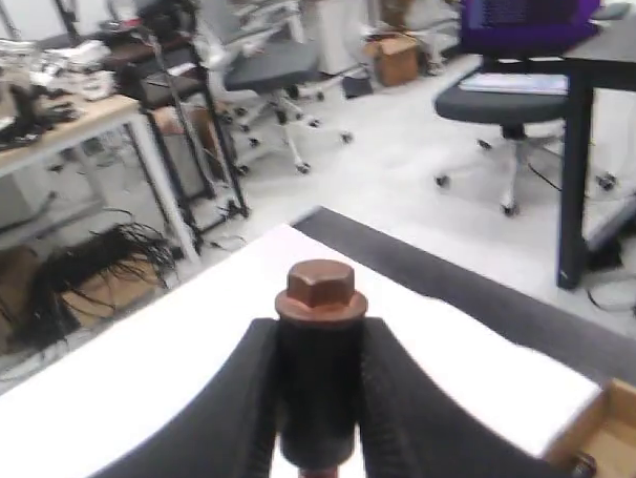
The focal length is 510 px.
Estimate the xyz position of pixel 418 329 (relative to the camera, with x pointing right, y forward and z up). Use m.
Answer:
(0.112, 0.577, -0.100)

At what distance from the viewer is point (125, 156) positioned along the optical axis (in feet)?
10.81

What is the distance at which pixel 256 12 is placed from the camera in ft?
9.04

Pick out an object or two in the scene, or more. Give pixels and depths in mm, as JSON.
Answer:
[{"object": "cluttered desk", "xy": [42, 128], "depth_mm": 1599}, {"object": "grey chair", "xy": [268, 65], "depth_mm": 2513}]

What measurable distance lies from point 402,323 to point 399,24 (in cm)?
335.6

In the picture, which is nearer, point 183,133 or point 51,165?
point 183,133

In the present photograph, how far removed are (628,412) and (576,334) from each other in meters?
0.11

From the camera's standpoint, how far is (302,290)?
0.347 ft

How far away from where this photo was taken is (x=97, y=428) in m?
0.57

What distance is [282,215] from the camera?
226.6 cm

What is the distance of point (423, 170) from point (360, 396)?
2308 mm

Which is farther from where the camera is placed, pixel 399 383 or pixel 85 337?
pixel 85 337

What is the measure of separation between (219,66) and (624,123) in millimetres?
1892

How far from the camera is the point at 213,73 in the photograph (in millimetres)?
2395

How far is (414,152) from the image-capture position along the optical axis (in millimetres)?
2505

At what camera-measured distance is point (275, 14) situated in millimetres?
2749

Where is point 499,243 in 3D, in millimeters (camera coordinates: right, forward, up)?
(632, 1801, -14)

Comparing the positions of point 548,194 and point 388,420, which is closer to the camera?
point 388,420
